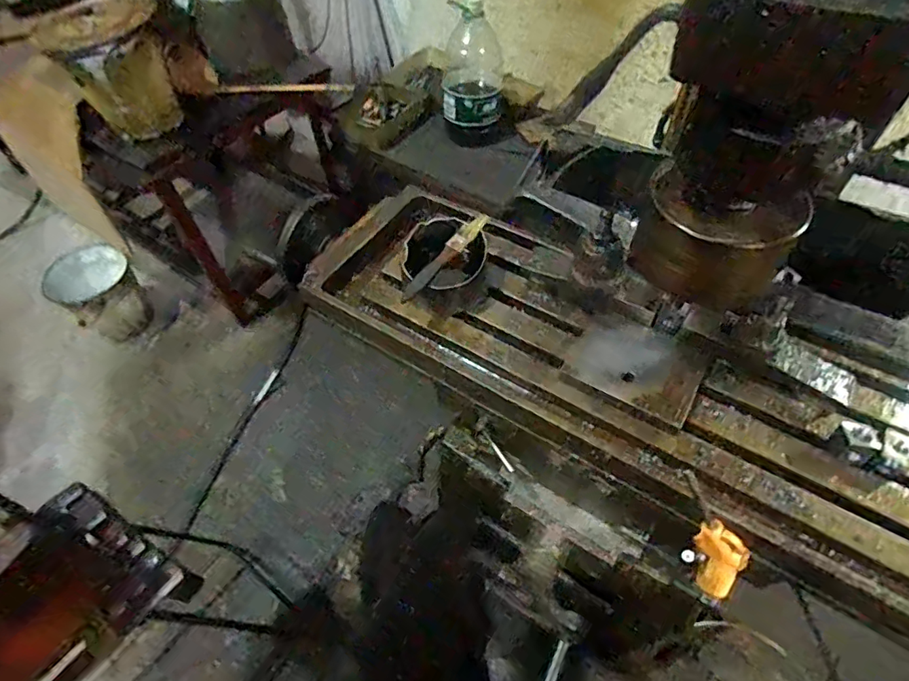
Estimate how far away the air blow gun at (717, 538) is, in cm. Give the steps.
Edge pixels: (693, 473), (706, 598)
Real size parallel to the image plane ≈ 11.9 cm
Apparent size = √((706 - 693)² + (598 - 473)²) = 126 px
Focal length ≈ 500 px
Depth = focal length × real size / apparent size = 500 × 11.9 / 126 = 47.2 cm
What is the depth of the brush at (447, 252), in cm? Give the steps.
Edge pixels: (485, 214), (402, 300)
Real size parallel to the image plane ≈ 14.0 cm
Apparent size = √((485 - 402)² + (300 - 214)²) = 120 px
Depth = focal length × real size / apparent size = 500 × 14.0 / 120 = 58.3 cm
